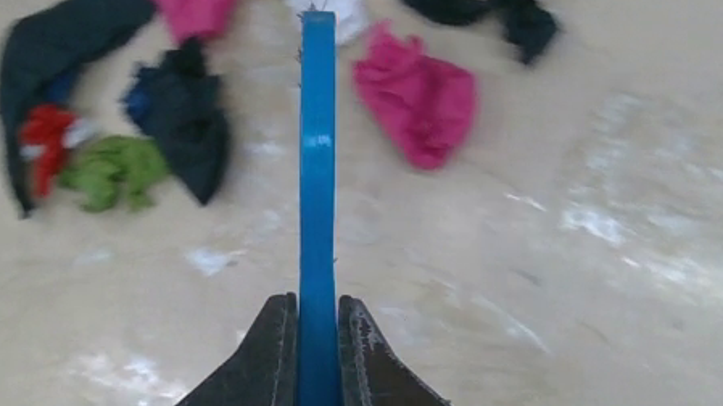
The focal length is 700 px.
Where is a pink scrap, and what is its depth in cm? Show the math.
Position in the image: (416, 89)
Edges: (358, 62), (466, 135)
Apparent size = sqrt((466 - 358)^2 + (135 - 62)^2) = 130 px
Actual size ≈ 6.5 cm
Distance from the camera = focal length * actual size / apparent size = 700 * 6.5 / 130 = 35.0 cm
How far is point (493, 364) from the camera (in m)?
0.35
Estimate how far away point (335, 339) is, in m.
0.12
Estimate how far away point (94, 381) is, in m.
0.39
